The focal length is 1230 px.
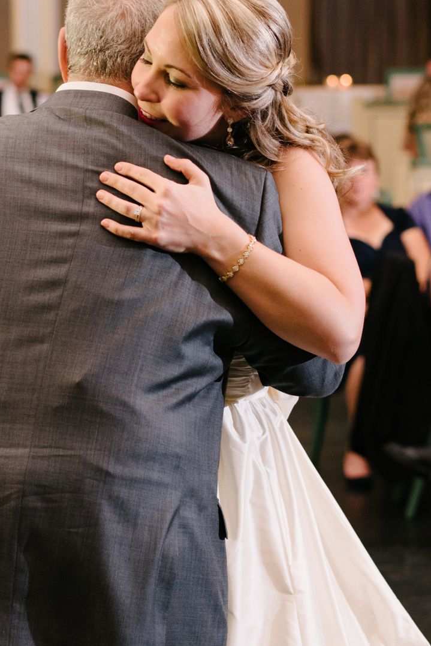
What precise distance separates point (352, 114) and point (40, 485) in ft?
30.9

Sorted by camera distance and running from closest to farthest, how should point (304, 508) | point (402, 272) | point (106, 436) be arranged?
point (106, 436) < point (304, 508) < point (402, 272)

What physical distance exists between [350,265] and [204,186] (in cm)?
20

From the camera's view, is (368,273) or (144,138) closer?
(144,138)

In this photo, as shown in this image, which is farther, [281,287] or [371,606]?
[371,606]

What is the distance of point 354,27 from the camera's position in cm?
1310

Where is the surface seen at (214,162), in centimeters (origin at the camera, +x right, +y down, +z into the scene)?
(0, -17, 133)

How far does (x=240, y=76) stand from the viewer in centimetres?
127

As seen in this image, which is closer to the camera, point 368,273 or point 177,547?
point 177,547

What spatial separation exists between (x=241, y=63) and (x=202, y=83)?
0.04 meters

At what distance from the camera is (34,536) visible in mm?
1235

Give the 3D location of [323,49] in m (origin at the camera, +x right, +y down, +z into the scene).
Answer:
(1.17, -2.93, 13.10)

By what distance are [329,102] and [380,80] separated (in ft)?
9.24

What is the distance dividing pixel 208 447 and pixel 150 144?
33 centimetres

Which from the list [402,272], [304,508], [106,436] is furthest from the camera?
[402,272]

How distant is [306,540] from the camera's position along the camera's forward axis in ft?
5.21

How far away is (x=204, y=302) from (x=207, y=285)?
0.9 inches

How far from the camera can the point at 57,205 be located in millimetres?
1240

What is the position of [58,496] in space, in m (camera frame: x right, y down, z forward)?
(-0.16, 0.17, 1.22)

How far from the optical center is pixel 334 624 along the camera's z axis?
160 cm

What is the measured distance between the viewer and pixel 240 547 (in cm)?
152

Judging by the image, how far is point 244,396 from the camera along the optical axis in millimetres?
1555

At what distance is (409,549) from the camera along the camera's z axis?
3.75m
